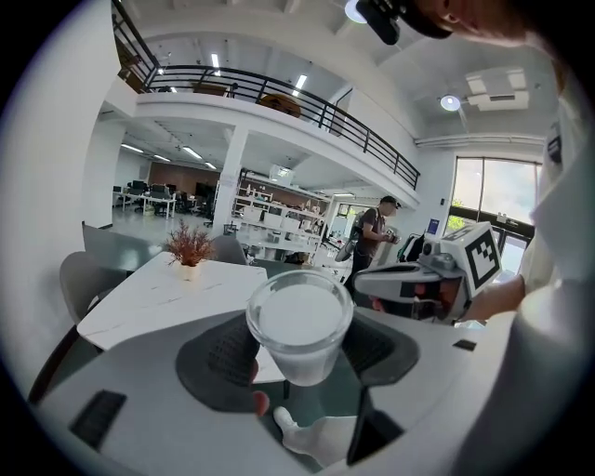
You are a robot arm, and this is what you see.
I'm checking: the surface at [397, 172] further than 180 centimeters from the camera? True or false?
True
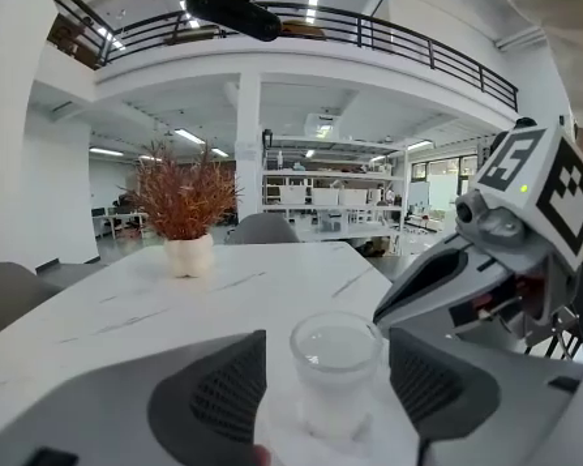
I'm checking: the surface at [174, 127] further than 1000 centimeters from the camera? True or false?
False
